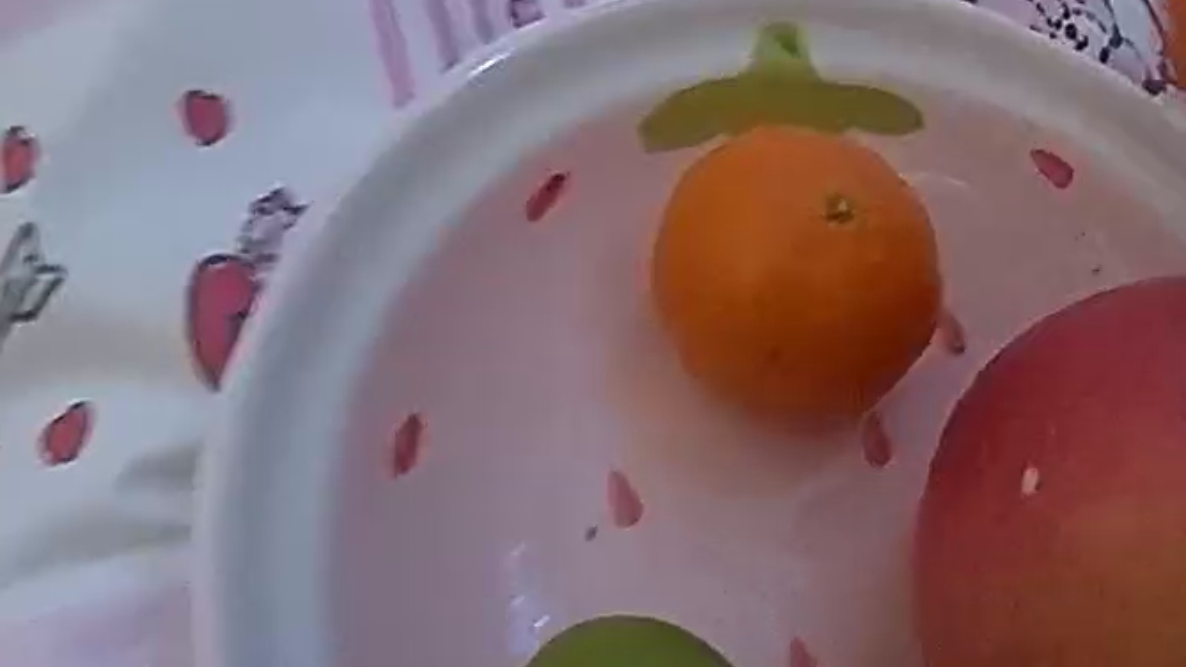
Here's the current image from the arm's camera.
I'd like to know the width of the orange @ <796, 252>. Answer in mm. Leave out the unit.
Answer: 43
